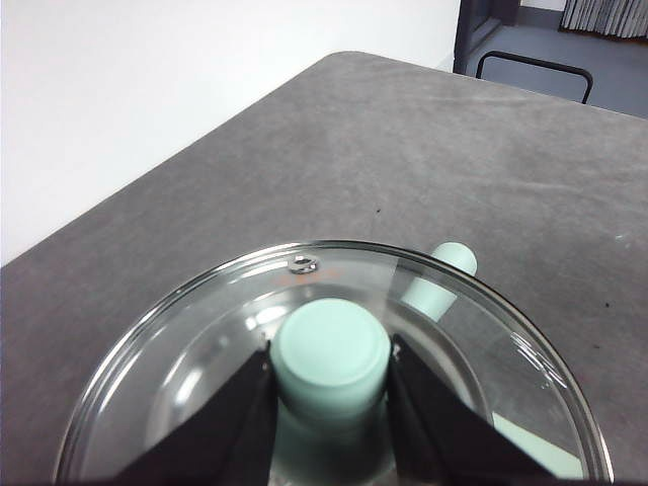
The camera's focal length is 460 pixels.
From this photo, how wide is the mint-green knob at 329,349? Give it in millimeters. Just about 29 millimeters.
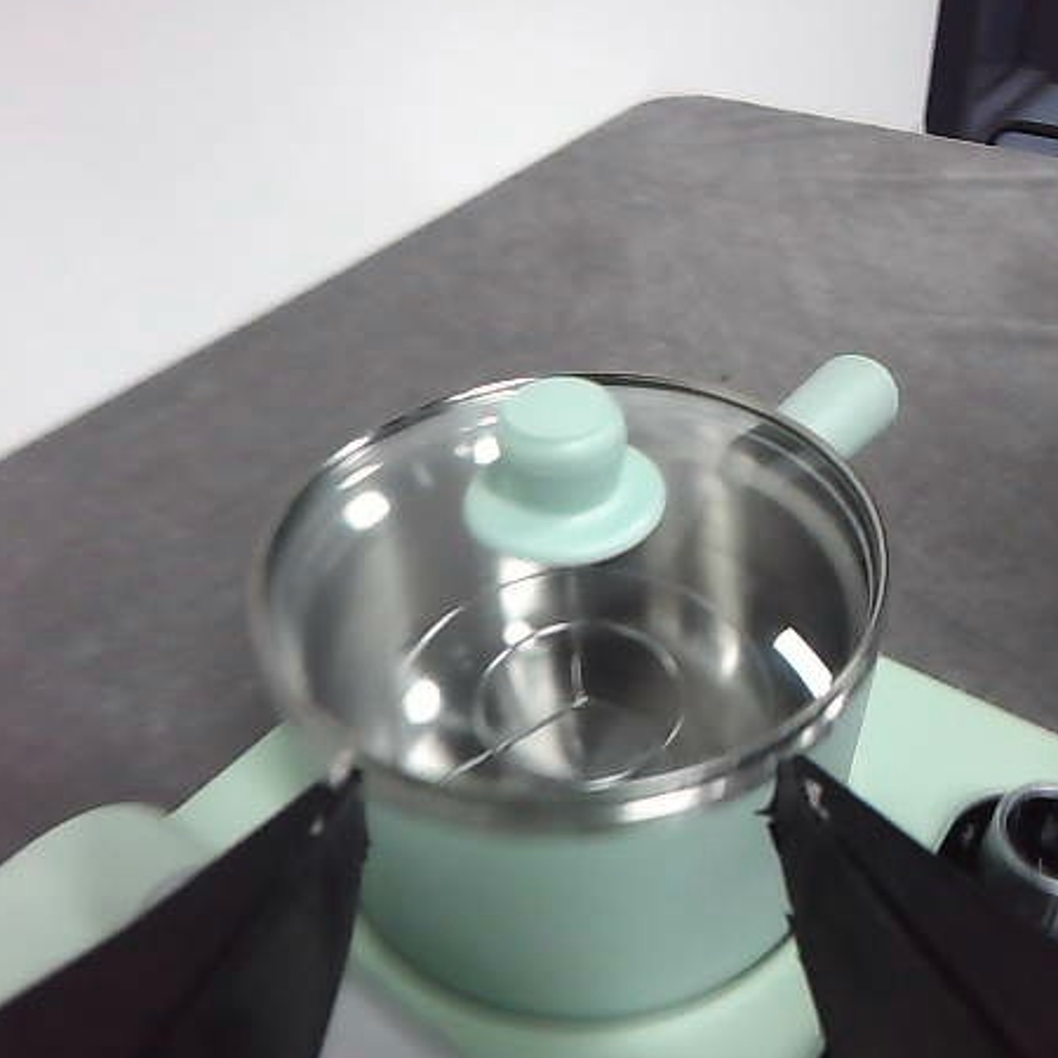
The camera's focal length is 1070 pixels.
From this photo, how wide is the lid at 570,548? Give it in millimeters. Just about 103 millimeters.
